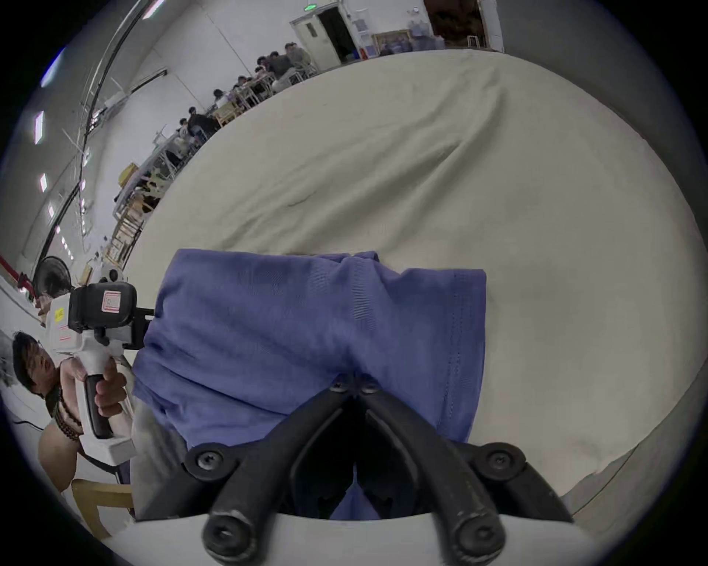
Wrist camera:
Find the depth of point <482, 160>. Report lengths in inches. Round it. 6 in
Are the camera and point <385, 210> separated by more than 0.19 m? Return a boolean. false
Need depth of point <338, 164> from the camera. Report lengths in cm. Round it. 20 cm
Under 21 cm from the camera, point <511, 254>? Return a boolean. true
